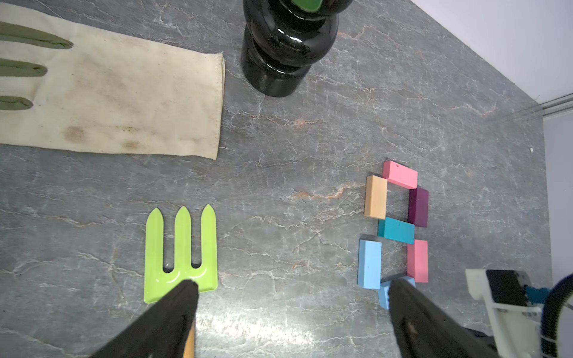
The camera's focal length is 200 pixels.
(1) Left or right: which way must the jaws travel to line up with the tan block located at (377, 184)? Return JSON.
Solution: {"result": "right"}
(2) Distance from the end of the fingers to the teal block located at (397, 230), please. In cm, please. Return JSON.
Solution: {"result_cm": 27.6}
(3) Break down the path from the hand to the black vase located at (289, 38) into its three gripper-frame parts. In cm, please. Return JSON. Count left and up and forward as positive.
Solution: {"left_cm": -0.1, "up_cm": 11.3, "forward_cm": 17.1}
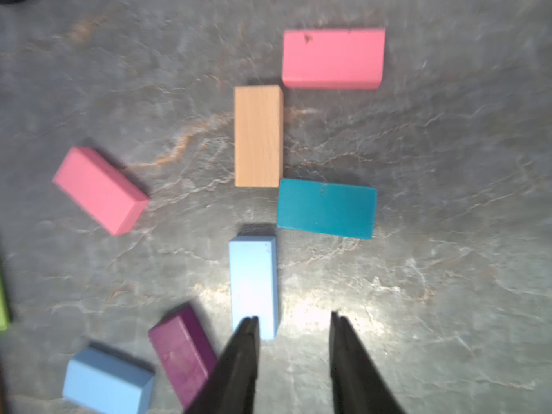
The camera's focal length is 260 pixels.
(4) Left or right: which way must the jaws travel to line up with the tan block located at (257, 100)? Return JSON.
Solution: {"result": "left"}
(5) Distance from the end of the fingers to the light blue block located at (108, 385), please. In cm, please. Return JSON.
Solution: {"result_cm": 18.2}
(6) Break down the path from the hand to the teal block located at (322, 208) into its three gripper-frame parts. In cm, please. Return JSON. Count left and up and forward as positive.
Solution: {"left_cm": -1.9, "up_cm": 0.4, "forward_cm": 7.8}
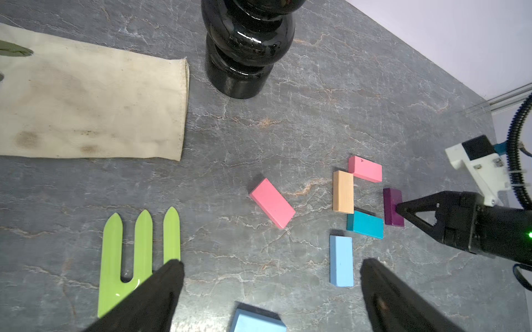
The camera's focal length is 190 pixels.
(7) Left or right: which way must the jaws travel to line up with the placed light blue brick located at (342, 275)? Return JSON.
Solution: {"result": "right"}
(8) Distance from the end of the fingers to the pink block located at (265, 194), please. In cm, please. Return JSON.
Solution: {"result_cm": 14.7}
